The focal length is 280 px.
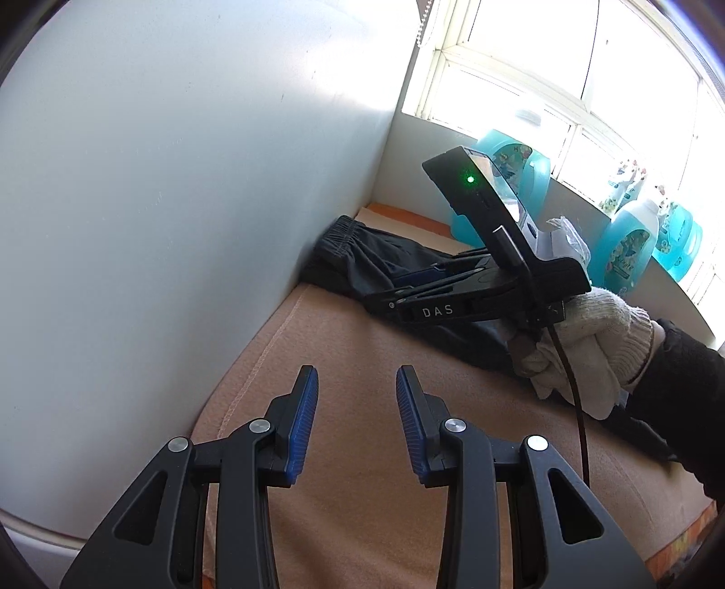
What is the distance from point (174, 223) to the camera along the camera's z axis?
0.082 metres

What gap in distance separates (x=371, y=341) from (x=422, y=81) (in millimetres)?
1142

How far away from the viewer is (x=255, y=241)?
0.154 metres

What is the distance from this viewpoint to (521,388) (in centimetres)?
21.8

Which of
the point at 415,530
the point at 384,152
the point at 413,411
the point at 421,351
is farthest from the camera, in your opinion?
the point at 384,152

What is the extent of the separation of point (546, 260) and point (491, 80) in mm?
1183

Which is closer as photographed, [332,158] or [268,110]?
[268,110]

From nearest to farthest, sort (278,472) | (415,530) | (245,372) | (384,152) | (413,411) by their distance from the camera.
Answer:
(278,472) → (413,411) → (415,530) → (245,372) → (384,152)

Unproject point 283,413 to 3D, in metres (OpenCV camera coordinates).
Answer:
(-0.024, 0.036, 0.082)

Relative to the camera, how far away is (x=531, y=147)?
1.066ft

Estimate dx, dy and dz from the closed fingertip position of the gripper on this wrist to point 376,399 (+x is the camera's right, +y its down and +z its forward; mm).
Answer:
(12, 32, 53)

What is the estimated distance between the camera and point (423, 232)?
43.9cm

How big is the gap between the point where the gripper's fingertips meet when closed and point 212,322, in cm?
8.2

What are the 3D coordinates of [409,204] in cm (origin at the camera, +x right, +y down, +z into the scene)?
(9.5, -18.4, 50.0)

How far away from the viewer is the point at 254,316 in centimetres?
19.1

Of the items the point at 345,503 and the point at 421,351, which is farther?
the point at 421,351

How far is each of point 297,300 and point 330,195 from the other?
0.113 meters

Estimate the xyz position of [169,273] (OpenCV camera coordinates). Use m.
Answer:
(-0.074, -0.011, 0.089)

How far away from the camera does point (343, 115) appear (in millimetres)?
207

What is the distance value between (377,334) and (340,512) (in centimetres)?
14.8

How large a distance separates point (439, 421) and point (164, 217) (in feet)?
0.371

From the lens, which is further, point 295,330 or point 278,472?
point 295,330

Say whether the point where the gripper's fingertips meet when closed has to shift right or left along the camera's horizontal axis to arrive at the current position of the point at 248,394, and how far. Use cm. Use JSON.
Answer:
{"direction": "left", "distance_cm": 7.0}

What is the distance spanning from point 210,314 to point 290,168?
0.334ft

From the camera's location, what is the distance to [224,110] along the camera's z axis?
78mm

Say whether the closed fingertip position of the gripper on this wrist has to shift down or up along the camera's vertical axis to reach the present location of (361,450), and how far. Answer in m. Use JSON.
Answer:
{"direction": "down", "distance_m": 0.054}

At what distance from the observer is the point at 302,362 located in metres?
0.193
